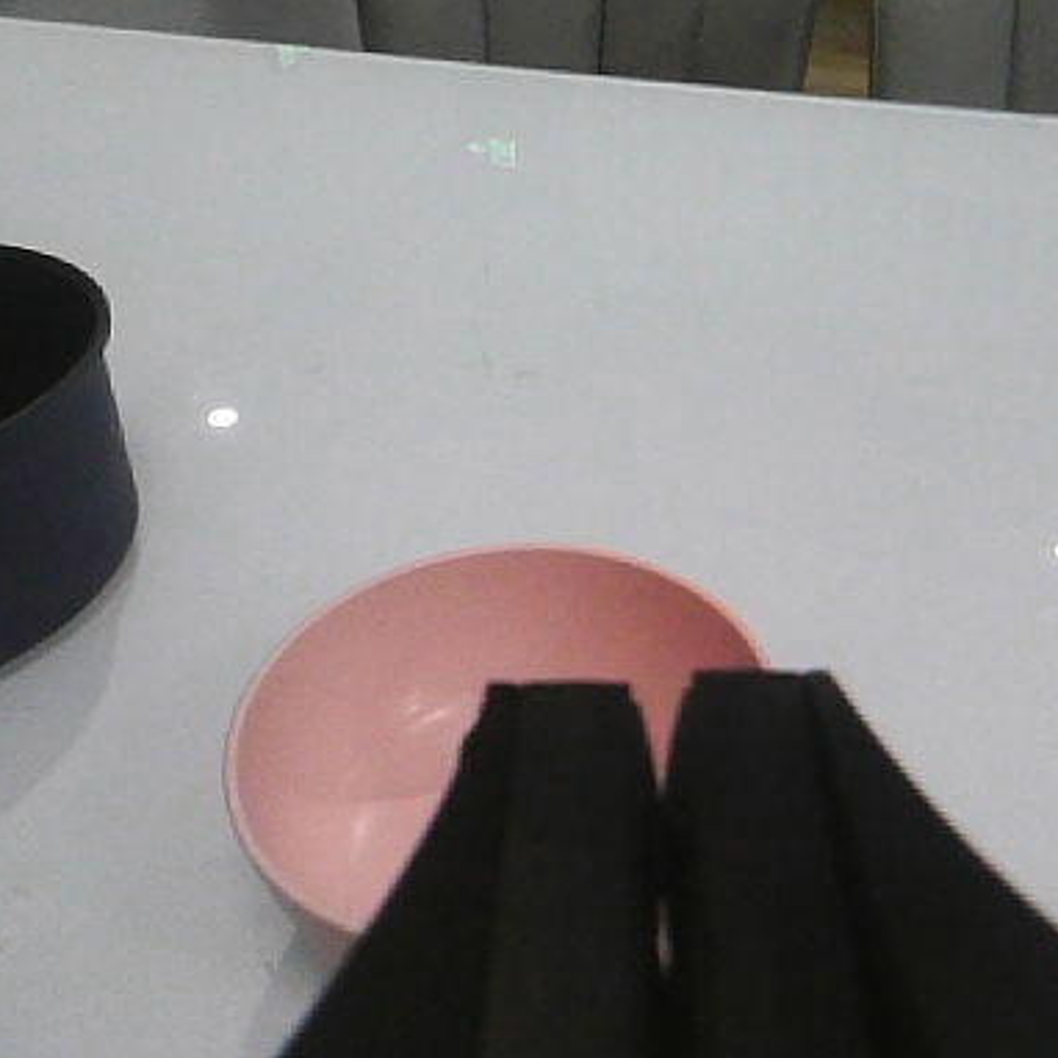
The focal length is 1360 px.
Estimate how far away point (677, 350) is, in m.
0.605
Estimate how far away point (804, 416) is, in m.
0.557
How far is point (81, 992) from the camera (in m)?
0.337
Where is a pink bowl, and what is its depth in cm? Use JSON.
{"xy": [419, 718], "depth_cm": 38.0}
